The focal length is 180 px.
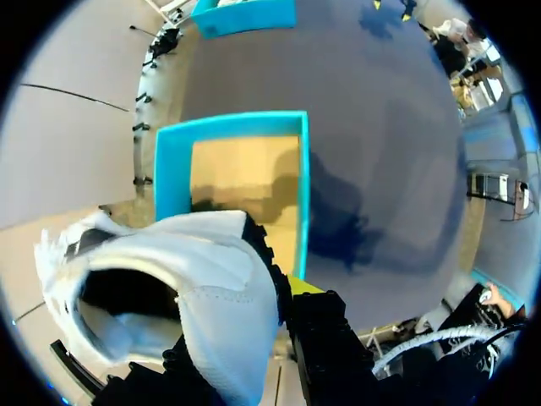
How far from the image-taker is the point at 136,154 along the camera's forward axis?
1.28 m

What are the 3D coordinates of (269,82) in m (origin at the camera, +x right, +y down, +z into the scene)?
(0.000, -0.327, 0.388)

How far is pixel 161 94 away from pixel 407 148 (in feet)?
5.94

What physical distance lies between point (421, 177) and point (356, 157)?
0.22 meters

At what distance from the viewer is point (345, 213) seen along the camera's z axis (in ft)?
1.34

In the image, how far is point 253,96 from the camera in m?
0.40

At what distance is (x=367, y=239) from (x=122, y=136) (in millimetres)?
1893

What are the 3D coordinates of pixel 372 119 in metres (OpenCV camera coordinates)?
(0.268, -0.226, 0.368)

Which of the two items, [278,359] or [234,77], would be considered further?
[278,359]

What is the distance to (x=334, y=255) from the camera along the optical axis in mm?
426

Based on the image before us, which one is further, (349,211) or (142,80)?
(142,80)

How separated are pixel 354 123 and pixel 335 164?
0.12m

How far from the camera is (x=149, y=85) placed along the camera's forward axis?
118.2 cm

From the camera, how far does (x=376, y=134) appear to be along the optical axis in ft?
1.22

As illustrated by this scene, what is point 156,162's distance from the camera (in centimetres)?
30.2

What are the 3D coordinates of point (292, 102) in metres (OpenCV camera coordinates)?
(0.057, -0.259, 0.390)

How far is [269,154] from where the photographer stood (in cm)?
40.6

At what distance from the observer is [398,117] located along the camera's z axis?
1.161 ft

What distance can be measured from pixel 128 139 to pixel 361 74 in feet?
5.93

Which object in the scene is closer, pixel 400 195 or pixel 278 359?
pixel 400 195

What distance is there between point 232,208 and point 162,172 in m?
0.19
